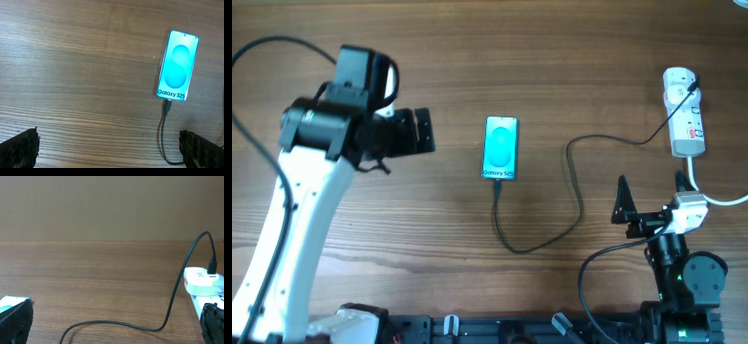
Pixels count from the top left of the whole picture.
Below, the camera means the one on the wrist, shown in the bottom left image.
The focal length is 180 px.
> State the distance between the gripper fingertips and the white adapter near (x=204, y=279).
around 28.5 centimeters
